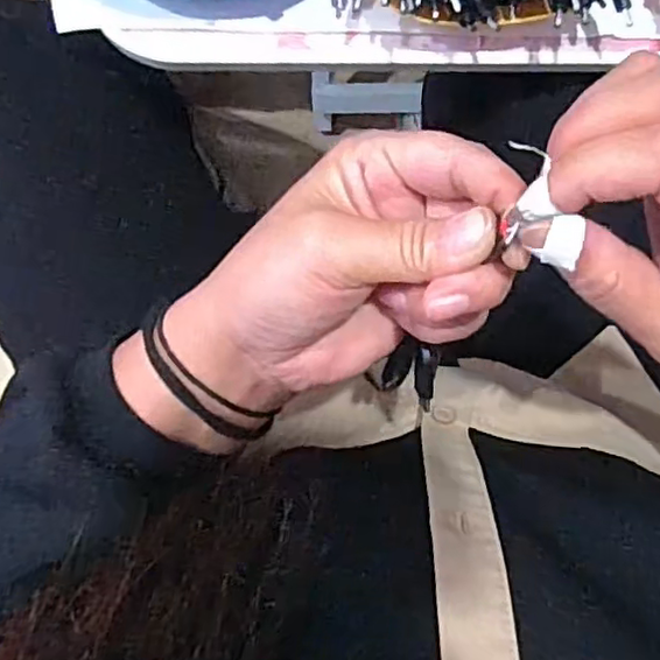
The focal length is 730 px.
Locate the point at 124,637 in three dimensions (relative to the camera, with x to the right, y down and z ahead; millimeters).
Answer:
(-73, 114, 304)

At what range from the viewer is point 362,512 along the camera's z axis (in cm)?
34.9

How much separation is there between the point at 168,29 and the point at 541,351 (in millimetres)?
281

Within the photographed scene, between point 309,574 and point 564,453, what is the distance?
129mm

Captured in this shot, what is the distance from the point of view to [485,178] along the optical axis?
21.9 centimetres

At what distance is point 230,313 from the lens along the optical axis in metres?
0.261

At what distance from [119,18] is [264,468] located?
0.236m

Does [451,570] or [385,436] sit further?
[385,436]

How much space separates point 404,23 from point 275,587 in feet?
0.919

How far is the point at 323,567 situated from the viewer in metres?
0.338

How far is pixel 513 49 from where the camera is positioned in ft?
1.235

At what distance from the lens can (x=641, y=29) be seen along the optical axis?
37.5 cm

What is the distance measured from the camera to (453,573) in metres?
0.248

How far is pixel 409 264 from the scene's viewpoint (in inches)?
9.01

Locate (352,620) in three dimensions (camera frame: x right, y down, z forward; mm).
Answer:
(14, 124, 332)

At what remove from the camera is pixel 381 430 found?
0.368 meters

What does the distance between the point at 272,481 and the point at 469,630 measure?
0.438 ft

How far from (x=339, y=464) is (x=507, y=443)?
80 mm

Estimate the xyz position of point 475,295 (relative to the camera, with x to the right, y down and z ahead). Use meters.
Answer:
(0.048, -0.011, 0.227)
